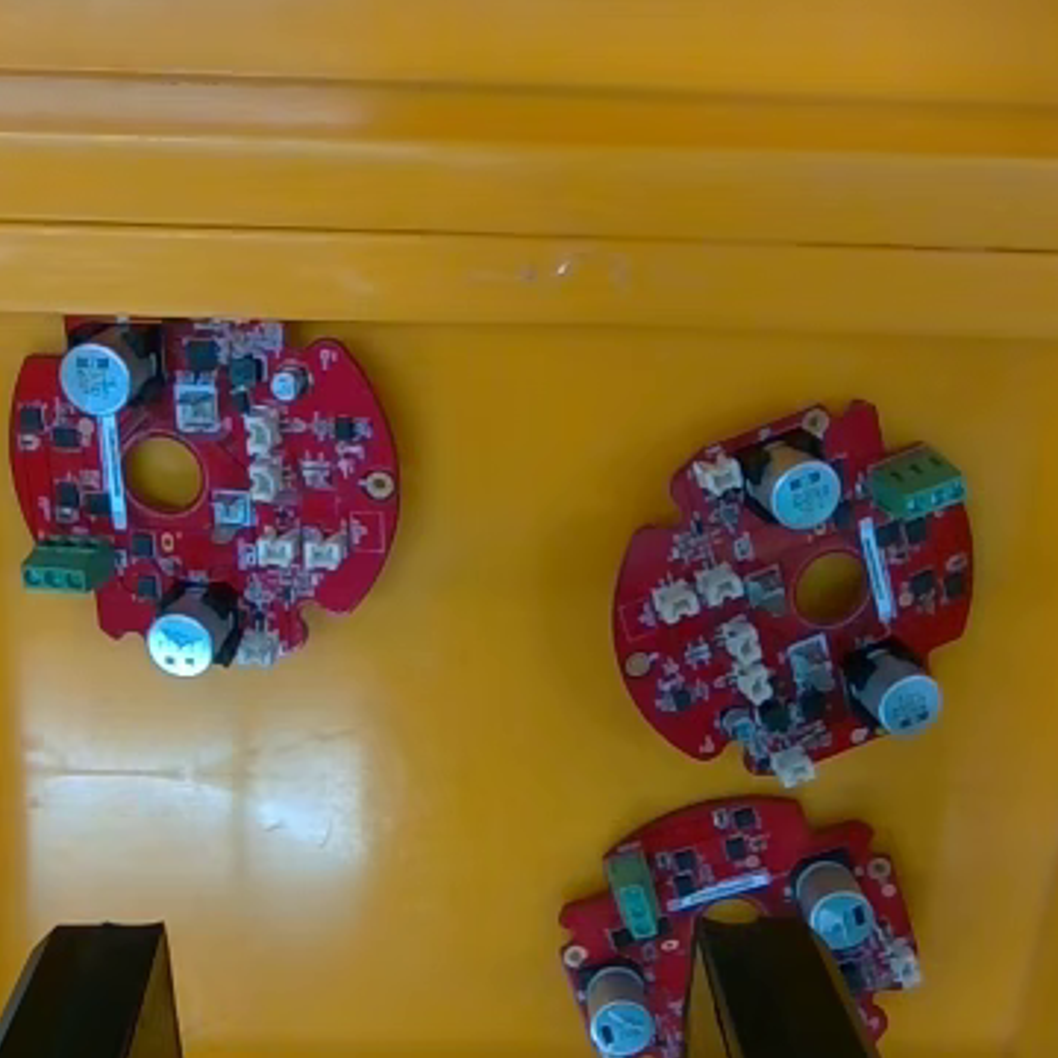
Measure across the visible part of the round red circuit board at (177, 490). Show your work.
True span ≈ 9.0 cm
Opposite edges: (14, 488), (396, 494)
Span in pixels = √((396 − 14)² + (494 − 488)²) = 382 px
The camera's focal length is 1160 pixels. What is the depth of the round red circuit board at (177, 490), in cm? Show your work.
Depth = focal length × true span ÷ span in pixels = 1160 × 9.0 ÷ 382 = 27.3 cm
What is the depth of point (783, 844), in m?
0.30
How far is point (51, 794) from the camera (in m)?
0.30
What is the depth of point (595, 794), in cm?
30.0
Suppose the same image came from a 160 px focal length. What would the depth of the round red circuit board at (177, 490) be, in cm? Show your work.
Depth = focal length × true span ÷ span in pixels = 160 × 9.0 ÷ 382 = 3.8 cm
